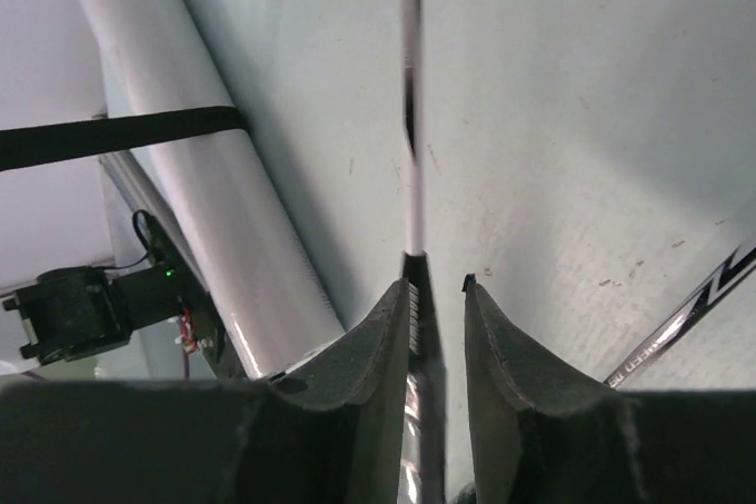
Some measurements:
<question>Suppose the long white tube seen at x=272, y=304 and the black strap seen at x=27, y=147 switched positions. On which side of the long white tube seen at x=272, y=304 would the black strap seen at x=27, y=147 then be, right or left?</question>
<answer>Right.</answer>
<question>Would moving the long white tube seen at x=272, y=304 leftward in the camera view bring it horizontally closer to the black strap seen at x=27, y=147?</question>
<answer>Yes.</answer>
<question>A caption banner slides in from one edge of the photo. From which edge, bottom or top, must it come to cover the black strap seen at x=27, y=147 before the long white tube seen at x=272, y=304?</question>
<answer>Top.</answer>
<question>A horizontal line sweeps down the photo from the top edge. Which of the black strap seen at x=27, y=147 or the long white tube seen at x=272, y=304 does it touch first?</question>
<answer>The black strap.</answer>
